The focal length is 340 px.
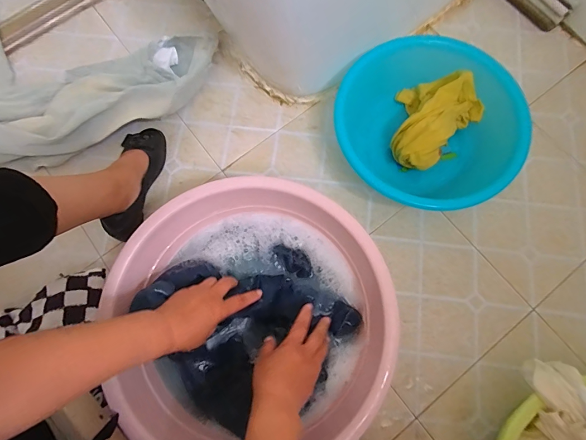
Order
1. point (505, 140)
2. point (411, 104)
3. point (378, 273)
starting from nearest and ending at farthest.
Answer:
point (378, 273)
point (505, 140)
point (411, 104)

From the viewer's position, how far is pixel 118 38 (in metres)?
0.856

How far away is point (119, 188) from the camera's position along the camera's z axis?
0.622m

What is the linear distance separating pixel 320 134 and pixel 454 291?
42.8 cm

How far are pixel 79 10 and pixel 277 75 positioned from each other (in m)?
0.566

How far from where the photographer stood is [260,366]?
44.9 cm

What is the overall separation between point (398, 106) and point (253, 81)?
34.0cm

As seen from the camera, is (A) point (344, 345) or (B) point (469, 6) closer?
(A) point (344, 345)

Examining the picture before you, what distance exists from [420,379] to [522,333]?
0.710 feet

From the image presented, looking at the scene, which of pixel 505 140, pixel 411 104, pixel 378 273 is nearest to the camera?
pixel 378 273

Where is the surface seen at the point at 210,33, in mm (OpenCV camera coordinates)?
(-191, -431, 788)

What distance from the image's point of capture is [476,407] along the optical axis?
611 millimetres

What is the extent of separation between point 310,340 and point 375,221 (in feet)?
1.005

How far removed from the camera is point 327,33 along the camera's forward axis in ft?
2.082

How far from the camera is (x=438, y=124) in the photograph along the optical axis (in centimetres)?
64.1

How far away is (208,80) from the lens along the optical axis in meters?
0.788

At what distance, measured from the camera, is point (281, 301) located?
56.8cm

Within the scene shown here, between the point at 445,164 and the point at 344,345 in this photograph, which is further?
the point at 445,164

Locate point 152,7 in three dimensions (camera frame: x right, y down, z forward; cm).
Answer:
(-36.1, -54.7, 87.7)

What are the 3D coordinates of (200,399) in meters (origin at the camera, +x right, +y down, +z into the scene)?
(-0.140, 0.271, 0.515)

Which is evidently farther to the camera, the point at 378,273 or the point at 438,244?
the point at 438,244

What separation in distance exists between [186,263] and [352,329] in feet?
0.959

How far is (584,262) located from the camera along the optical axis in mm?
678
